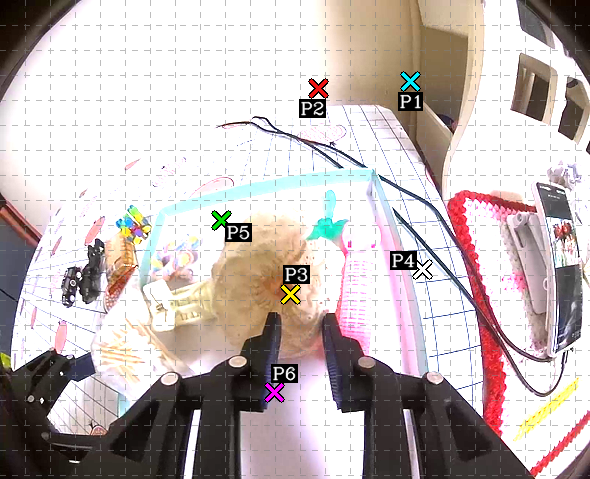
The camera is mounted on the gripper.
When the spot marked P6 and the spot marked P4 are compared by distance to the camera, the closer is the spot marked P6.
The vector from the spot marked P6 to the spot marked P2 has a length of 478 mm.
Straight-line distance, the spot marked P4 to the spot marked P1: 402 mm.
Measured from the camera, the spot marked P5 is 223 mm away.
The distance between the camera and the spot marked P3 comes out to 134 mm.
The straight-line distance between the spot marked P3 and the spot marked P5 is 132 mm.
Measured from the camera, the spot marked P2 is 350 mm away.
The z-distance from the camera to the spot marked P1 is 300 mm.
